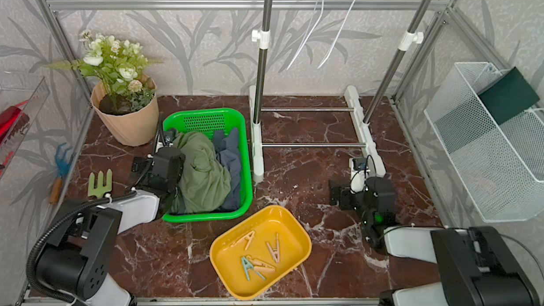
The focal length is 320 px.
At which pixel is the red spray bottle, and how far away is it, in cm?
(2, 127), 68.6 cm
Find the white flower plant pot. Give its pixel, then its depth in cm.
(123, 86), 96.8 cm
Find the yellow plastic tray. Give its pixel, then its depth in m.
(261, 246), 0.864 m
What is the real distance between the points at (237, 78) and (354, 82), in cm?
44.8
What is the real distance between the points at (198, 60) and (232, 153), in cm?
40.5
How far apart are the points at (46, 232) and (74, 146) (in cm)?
76.8
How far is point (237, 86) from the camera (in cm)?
124.8
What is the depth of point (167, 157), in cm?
73.0
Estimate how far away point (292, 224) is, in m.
0.855
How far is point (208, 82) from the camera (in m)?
1.232
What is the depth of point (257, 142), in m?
1.052
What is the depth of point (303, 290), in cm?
80.4
